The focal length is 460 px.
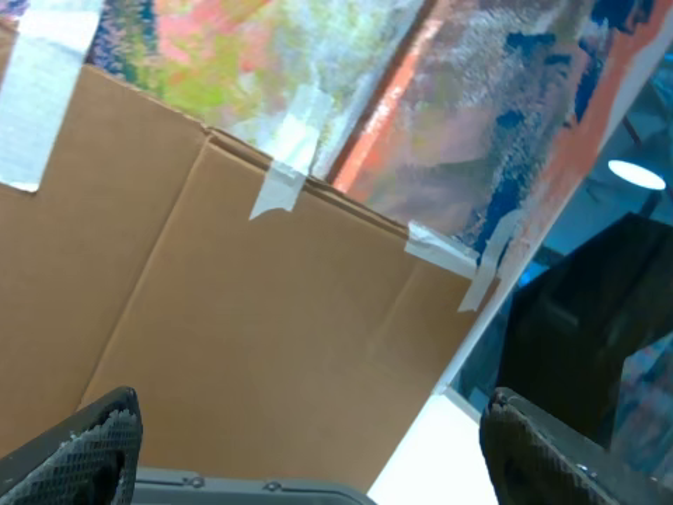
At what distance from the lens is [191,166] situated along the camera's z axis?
0.459 metres

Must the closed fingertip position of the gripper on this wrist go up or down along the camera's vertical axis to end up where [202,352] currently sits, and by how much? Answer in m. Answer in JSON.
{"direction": "down", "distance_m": 0.091}

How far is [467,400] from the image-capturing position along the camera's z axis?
878mm

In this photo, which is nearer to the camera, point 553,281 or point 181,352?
point 181,352

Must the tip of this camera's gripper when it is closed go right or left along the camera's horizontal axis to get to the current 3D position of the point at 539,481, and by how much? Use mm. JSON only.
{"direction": "right", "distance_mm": 41}

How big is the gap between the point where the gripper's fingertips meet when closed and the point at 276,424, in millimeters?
636

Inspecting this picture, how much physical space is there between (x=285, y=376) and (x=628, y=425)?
1.674 feet

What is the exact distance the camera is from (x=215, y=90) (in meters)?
0.447

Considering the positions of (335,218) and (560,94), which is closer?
(335,218)

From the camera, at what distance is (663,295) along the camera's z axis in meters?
0.718

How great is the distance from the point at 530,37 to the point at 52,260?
65.5cm

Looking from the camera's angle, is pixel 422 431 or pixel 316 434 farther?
pixel 422 431

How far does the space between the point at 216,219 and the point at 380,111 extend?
0.786 ft

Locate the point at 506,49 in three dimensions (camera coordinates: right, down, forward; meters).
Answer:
(0.228, -0.273, 0.624)

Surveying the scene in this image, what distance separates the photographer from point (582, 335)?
2.553 ft

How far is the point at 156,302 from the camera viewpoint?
0.499 meters

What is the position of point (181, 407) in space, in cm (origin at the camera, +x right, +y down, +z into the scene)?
(-20.1, 20.1, 57.7)

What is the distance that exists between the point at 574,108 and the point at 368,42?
1.353 feet

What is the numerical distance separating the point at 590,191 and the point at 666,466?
17.96 inches

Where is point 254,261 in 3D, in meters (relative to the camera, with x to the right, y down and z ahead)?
(-0.100, 0.011, 0.546)

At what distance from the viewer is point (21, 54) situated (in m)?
0.348

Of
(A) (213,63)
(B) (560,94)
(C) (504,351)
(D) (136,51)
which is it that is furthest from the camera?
(C) (504,351)

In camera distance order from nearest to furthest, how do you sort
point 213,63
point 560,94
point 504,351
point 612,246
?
point 213,63
point 560,94
point 612,246
point 504,351

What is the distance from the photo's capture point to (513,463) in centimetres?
8.4

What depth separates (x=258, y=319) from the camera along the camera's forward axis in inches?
23.01

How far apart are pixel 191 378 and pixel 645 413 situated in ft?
2.117

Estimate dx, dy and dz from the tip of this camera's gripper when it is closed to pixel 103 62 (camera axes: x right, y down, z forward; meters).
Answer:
(-0.198, -0.201, 0.291)
